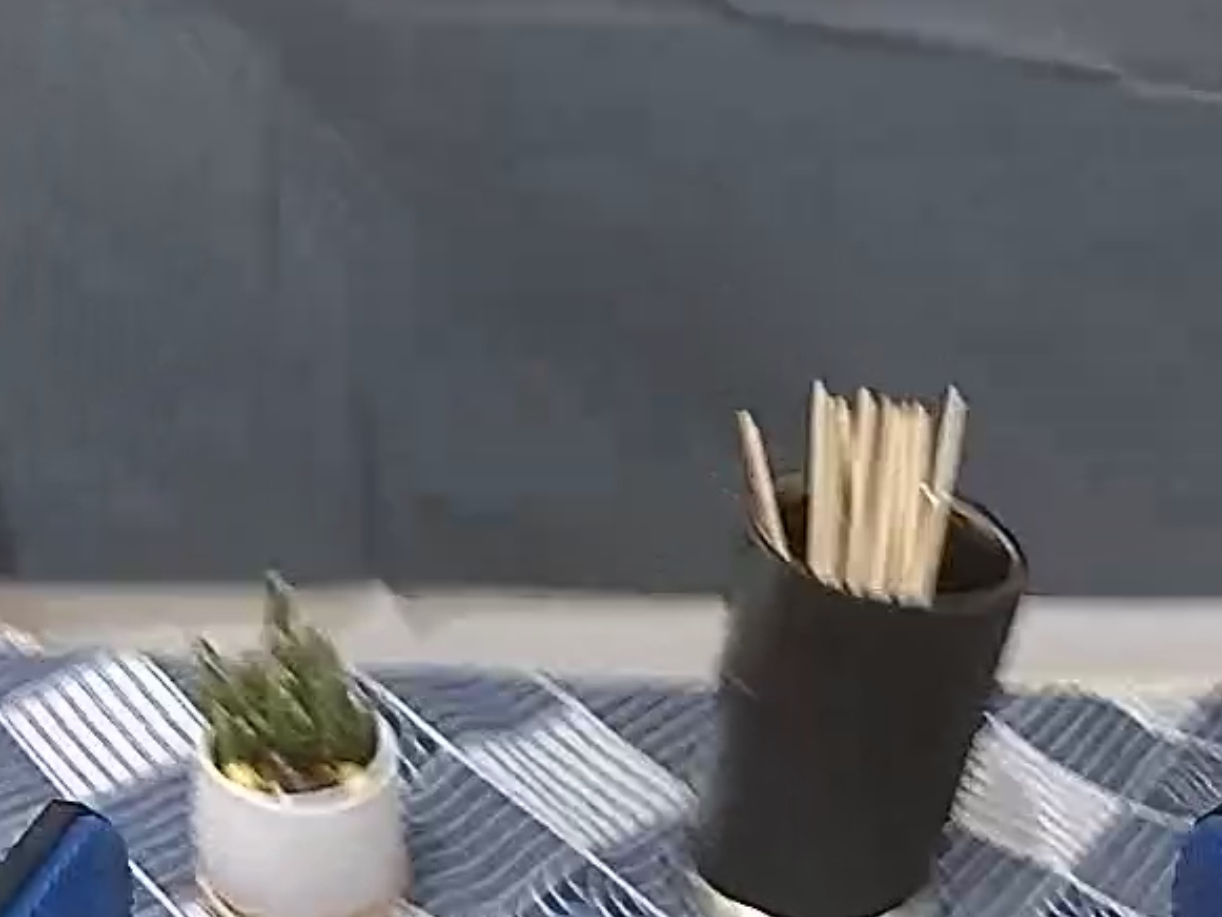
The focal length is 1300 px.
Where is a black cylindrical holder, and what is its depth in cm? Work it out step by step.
Position in the image: (854, 709)
Endpoints: (720, 677), (968, 750)
Size in pixels = sqrt((968 - 720)^2 + (750 - 677)^2) = 259 px
Physical size ≈ 9.5 cm
Distance = focal length * physical size / size in pixels = 1300 * 9.5 / 259 = 47.7 cm
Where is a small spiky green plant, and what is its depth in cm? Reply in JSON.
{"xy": [293, 728], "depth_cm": 42.6}
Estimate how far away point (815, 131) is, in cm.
59.2
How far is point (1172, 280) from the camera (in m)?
0.653
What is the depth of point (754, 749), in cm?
46.3
